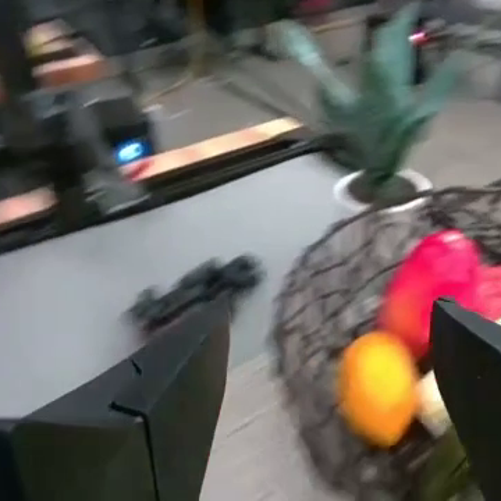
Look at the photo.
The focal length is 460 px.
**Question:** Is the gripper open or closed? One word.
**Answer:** Open

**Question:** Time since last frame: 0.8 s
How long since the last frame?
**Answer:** 0.8 seconds

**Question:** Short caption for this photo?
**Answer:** Gripper beside a wire fruit basket

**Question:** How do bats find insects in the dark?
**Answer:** Many bats use echolocation, making calls and listening for the echoes.

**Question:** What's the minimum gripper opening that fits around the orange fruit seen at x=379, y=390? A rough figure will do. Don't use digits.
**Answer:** fifty-four millimetres

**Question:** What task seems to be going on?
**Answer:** The gripper seems to be moving near a basket of fruit, perhaps to pick from it or place something in it.

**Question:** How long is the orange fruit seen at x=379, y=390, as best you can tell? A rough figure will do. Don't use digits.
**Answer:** seventy-six millimetres

